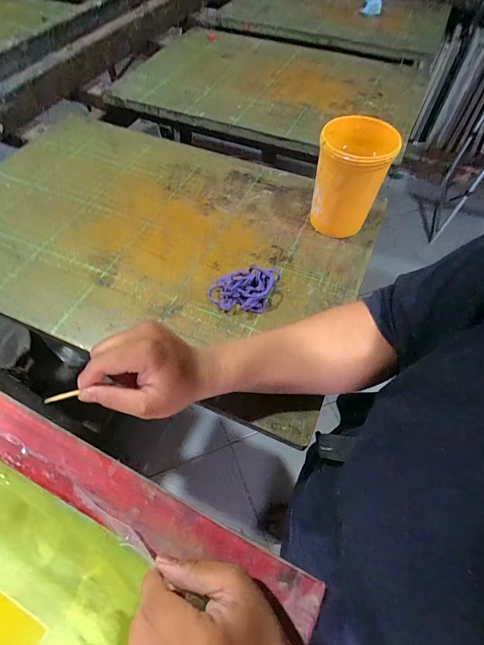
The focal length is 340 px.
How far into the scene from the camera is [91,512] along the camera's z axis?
0.853 ft

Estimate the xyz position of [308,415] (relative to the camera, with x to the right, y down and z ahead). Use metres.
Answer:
(0.066, 0.093, 0.338)

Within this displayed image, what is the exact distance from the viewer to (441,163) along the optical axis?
2.206 meters

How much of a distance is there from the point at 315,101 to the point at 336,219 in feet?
1.895

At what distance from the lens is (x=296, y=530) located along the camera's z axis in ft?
1.195

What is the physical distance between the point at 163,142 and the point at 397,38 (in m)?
0.921

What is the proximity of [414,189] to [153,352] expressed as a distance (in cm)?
247.8

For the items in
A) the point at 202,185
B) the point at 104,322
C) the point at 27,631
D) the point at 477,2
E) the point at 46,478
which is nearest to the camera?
the point at 27,631

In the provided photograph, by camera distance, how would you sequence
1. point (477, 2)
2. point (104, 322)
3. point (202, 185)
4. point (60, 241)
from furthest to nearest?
1. point (477, 2)
2. point (202, 185)
3. point (60, 241)
4. point (104, 322)

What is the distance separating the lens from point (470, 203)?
209.7 centimetres

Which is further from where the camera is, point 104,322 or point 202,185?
point 202,185

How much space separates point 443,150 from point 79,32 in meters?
2.157

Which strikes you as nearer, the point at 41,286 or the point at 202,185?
the point at 41,286

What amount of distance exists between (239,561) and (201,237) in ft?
1.237

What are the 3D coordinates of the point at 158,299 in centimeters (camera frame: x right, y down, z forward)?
(-10.3, -2.8, 41.4)

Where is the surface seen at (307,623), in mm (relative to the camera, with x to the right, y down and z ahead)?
(45, 208, 234)

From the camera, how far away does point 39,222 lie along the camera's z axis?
48.9cm

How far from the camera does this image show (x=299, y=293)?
0.423 metres

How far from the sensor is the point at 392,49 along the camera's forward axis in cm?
101.4

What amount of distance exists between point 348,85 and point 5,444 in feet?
3.150

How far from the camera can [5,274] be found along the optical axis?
43.7 centimetres

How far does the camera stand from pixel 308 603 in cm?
24.0

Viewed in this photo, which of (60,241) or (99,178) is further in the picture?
(99,178)
